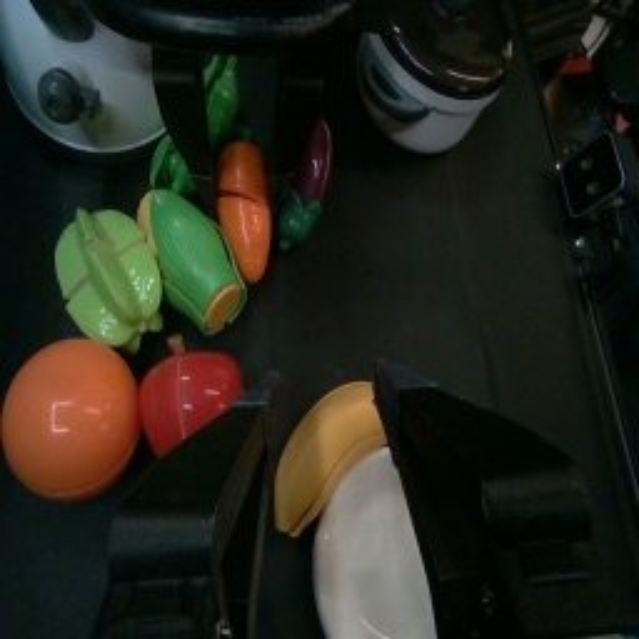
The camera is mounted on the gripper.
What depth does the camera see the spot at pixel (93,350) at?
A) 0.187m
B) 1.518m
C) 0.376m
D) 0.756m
A

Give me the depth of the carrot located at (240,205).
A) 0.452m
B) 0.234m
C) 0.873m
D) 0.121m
B

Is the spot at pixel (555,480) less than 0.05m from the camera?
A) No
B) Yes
A

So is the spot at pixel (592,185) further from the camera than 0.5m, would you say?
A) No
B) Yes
A

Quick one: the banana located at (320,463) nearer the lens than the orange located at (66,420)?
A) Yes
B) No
B

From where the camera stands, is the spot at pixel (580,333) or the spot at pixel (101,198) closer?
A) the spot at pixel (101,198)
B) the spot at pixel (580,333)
A

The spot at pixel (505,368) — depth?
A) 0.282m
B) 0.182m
A

